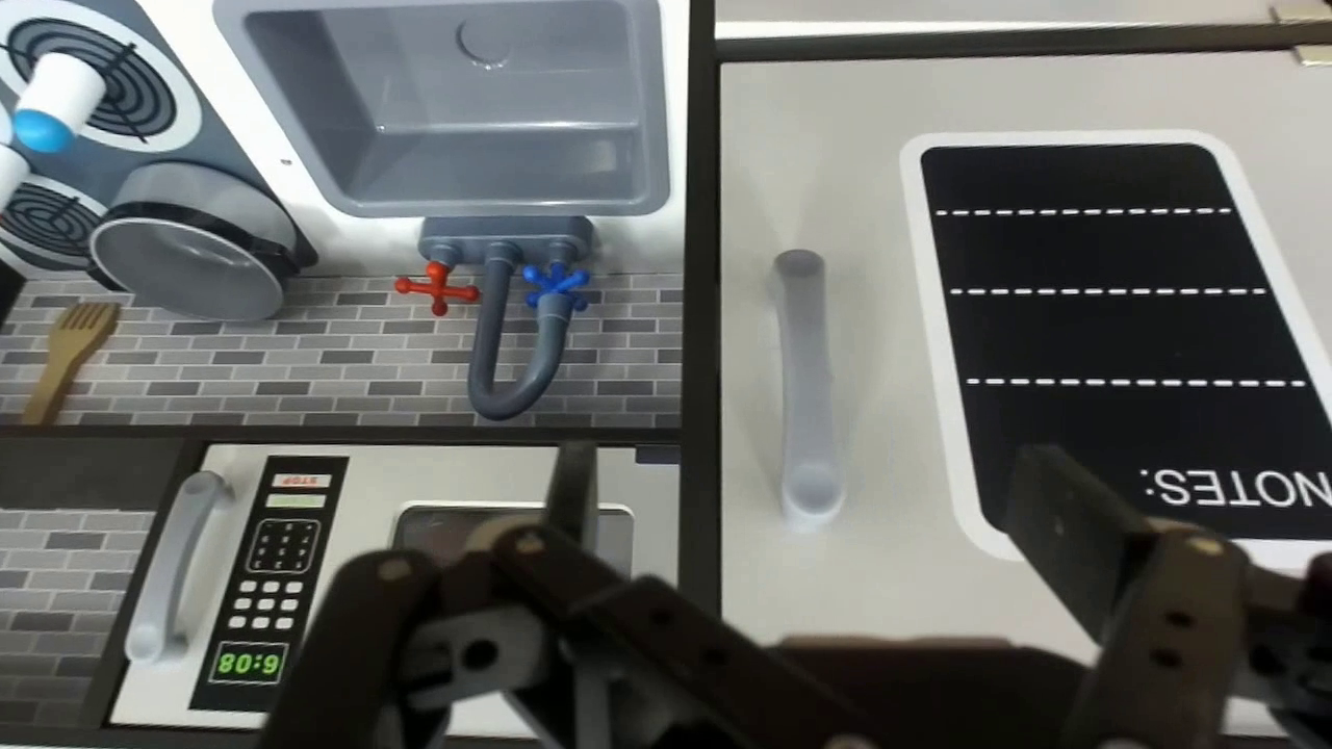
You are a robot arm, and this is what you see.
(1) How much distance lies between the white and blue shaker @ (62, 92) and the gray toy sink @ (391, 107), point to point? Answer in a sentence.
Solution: The straight-line distance between the white and blue shaker @ (62, 92) and the gray toy sink @ (391, 107) is 19.7 centimeters.
